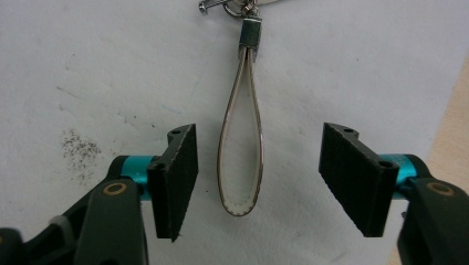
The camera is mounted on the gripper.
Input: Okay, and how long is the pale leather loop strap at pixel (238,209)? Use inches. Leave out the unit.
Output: 3.2
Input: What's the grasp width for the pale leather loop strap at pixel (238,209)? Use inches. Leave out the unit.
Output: 0.7
